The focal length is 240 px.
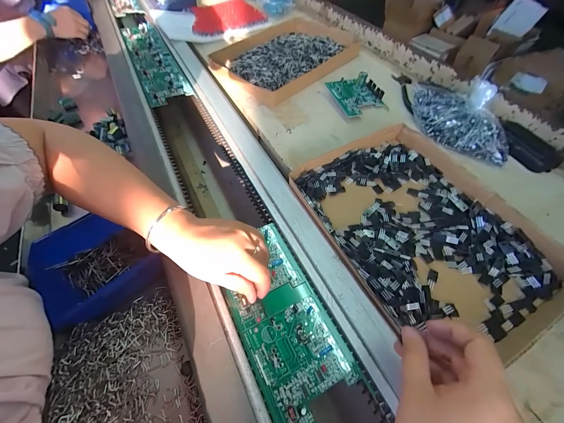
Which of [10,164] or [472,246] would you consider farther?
[472,246]

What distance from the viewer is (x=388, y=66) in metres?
0.604

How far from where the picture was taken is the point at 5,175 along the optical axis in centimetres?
21.4

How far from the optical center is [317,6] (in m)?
0.776

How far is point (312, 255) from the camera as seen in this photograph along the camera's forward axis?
0.305 m

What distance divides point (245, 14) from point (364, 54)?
0.422 metres

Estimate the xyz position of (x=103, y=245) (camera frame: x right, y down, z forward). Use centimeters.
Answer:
(-25.5, 4.9, 35.1)

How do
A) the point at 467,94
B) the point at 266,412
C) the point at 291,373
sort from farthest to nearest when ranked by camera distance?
the point at 467,94, the point at 291,373, the point at 266,412

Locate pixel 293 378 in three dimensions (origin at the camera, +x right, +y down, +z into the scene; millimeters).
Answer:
(11, 162, 238)

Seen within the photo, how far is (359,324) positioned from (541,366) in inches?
7.56

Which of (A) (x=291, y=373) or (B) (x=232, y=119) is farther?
(B) (x=232, y=119)

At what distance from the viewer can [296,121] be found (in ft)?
1.601

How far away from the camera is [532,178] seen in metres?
0.385

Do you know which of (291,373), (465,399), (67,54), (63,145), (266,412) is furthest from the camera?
(67,54)

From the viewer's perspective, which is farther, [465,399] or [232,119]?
[232,119]

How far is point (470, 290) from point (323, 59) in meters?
0.560

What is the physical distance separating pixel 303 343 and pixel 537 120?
530 mm

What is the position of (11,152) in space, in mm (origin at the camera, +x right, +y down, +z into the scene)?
(-249, -54, 226)

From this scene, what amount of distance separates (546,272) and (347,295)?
242 millimetres

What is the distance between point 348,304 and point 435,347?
9.1 cm

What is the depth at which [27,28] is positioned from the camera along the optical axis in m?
0.667

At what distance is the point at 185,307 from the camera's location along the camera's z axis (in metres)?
0.263

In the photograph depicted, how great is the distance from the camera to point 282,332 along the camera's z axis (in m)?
0.262
